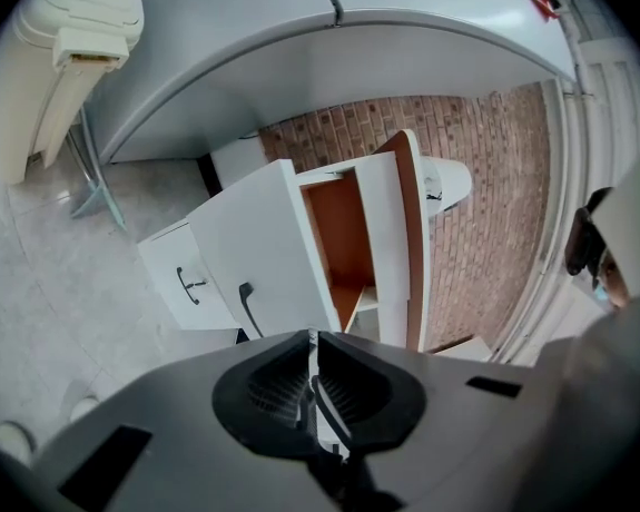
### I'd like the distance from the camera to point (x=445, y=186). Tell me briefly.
The camera is 43.2 centimetres from point (x=445, y=186).

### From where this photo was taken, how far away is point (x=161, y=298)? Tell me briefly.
Maybe 42.0 centimetres.

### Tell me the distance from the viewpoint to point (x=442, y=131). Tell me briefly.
The camera is 64.4 centimetres from point (x=442, y=131).

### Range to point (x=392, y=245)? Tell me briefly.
The depth is 33.0 centimetres.

